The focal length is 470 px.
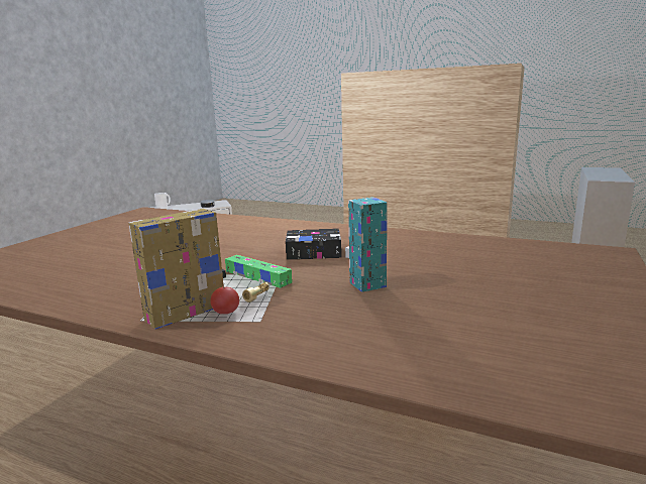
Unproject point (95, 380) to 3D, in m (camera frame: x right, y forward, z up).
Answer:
(-0.917, 1.874, -0.559)

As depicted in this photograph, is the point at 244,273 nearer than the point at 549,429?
No

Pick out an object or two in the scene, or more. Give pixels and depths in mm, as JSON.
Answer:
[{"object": "box", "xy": [177, 264], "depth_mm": 939}, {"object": "bolt", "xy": [253, 293], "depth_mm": 1038}]

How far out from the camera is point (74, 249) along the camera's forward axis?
4.862 ft

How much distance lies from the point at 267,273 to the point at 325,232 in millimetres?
300

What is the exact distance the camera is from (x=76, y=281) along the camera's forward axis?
1.21m

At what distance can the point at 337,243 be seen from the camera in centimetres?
131.0

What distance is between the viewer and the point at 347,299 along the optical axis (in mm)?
1046

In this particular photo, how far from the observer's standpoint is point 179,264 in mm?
942

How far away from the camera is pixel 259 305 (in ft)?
3.39

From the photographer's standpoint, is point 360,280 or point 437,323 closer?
point 437,323

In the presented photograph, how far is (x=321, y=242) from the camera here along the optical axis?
130.8 centimetres

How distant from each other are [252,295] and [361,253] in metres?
0.26

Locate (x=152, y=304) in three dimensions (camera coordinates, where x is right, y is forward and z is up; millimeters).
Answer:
(-337, 922, -123)

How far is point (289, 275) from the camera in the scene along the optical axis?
114.1 centimetres

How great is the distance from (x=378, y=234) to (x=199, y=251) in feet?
1.30

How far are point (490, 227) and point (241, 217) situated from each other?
1200mm

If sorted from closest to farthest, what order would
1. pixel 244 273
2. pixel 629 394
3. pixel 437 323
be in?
pixel 629 394 → pixel 437 323 → pixel 244 273
